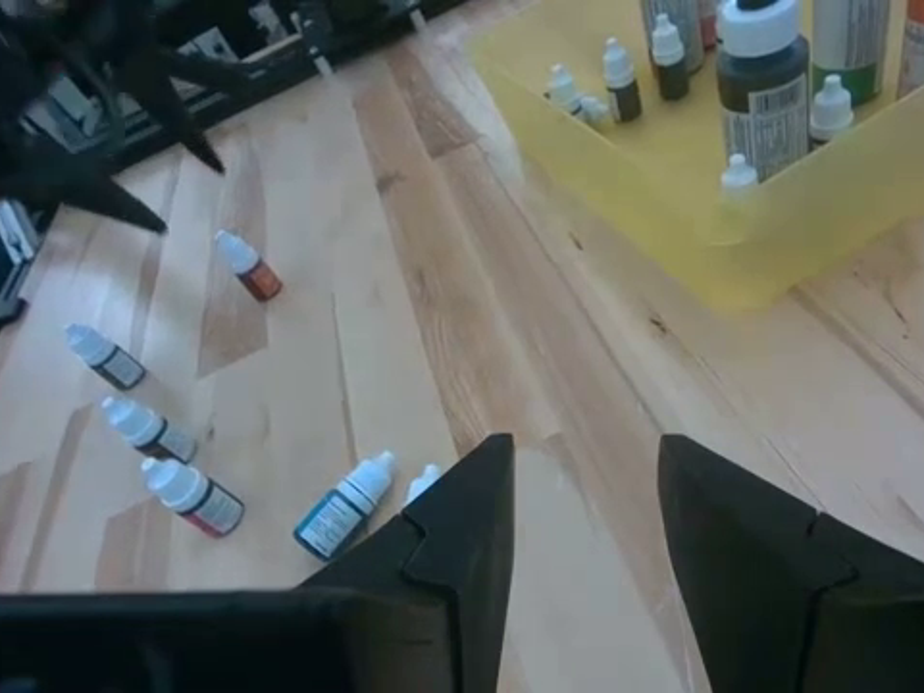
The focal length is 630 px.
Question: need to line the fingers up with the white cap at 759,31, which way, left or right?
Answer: right

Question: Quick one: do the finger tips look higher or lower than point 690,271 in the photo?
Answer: lower

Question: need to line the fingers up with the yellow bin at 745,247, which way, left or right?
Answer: right

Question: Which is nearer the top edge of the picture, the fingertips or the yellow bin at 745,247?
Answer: the yellow bin at 745,247

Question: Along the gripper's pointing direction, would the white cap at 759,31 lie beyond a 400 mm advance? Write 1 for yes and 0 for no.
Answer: 0

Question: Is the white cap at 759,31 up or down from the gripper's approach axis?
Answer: up

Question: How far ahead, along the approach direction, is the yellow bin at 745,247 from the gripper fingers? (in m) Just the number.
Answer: 0.133

